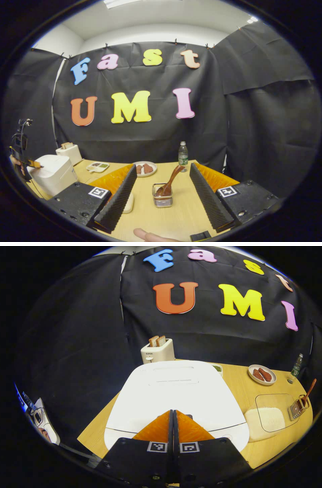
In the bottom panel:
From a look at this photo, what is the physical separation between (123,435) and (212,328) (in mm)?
752

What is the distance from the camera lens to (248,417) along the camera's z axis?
0.216m

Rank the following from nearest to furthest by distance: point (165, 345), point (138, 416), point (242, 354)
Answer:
point (138, 416)
point (165, 345)
point (242, 354)

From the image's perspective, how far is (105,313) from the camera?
1.932 feet

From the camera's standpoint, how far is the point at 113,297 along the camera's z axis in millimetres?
571

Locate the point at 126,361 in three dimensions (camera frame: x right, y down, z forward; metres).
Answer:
(-0.283, -0.051, 0.844)

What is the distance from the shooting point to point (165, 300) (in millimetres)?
595

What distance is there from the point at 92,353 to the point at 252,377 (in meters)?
0.986

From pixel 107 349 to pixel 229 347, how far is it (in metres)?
0.864

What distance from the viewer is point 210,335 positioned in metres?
0.640

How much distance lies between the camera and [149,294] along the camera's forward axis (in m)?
0.592

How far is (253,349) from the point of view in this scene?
1.779 feet

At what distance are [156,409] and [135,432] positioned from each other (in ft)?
0.202

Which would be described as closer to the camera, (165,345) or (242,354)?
(165,345)

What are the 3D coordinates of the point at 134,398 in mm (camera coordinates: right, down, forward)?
(-55, 68, 199)

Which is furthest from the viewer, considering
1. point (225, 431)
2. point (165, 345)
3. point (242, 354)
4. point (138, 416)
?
point (242, 354)

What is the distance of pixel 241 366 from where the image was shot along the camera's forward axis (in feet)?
1.789

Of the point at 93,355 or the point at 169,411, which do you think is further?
the point at 93,355

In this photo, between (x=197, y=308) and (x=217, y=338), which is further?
(x=217, y=338)

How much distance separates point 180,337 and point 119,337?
0.452 meters

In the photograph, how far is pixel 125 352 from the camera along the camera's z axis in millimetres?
818

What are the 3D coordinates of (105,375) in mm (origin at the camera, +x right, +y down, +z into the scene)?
(-421, 70, 730)

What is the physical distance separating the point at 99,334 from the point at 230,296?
0.926 metres
